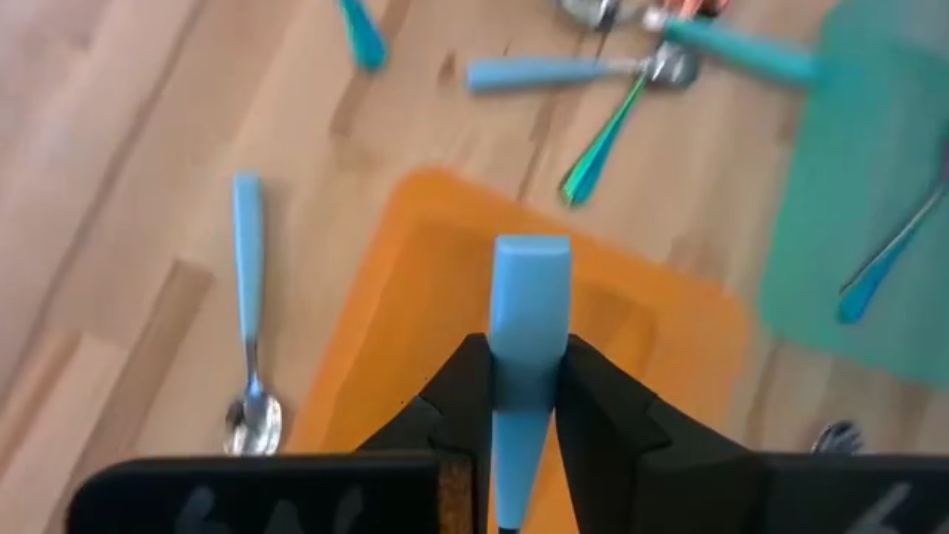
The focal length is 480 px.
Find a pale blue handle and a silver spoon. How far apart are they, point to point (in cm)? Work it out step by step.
Pale blue handle: at (248, 198), depth ≈ 25.6 cm
Silver spoon: at (255, 414), depth ≈ 25.5 cm
Gap across the image ≈ 11.6 cm
Depth gap = 25.6 - 25.5 = 0.1 cm
Straight-line distance = √(gap across the image² + depth gap²) = √(11.6² + 0.1²) = 11.6 cm
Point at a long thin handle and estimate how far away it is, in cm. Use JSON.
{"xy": [582, 178], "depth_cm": 29.5}
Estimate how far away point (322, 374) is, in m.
0.267
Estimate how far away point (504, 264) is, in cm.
9.1
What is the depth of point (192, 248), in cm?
26.1
